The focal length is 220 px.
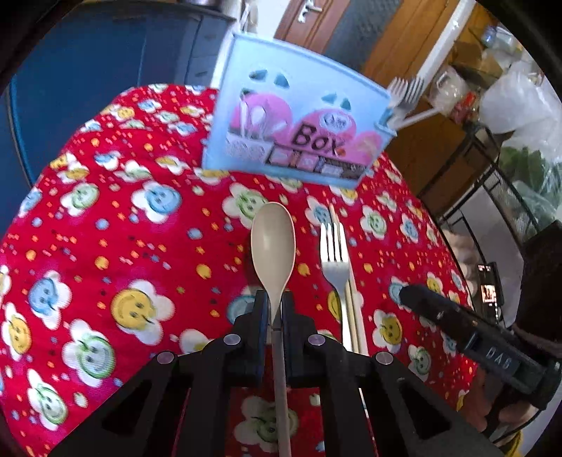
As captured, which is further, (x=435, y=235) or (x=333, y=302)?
(x=435, y=235)

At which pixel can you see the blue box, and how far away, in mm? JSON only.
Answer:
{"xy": [299, 133], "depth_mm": 175}

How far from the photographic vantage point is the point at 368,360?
0.225 ft

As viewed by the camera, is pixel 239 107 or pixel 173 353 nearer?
pixel 173 353

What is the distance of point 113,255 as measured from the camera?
0.12 m

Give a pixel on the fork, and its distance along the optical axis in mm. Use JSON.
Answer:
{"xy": [333, 260], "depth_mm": 180}

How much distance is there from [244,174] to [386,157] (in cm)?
37.5

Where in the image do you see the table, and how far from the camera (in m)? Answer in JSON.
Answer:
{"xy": [105, 218], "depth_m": 0.125}

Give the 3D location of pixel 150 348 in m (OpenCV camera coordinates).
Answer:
(-0.071, 0.061, 0.096)

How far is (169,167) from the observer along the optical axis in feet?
0.61

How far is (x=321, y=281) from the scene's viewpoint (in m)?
0.17

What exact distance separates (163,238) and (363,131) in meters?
0.20

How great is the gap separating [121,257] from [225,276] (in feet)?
0.25

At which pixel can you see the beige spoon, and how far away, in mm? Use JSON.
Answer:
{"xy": [273, 246], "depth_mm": 136}

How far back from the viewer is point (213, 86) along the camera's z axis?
3.656 ft

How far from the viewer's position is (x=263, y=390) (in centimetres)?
10.6

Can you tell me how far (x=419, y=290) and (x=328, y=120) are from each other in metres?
0.16

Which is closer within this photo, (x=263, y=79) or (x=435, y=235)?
(x=263, y=79)

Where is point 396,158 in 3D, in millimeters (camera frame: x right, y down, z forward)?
(689, -474, 1053)

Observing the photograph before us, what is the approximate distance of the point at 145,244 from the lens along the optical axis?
13.2 cm

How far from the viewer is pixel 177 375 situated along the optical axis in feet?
0.20
